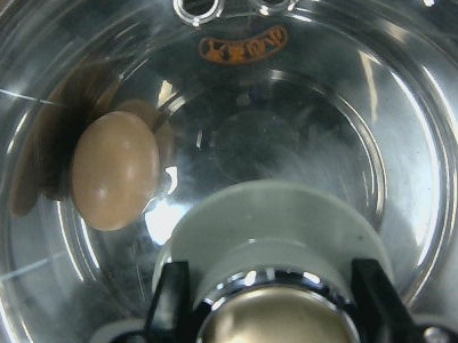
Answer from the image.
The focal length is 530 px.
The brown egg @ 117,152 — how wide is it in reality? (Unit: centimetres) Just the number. 4.0
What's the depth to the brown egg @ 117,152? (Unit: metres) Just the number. 0.251
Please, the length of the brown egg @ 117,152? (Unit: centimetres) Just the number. 5.6
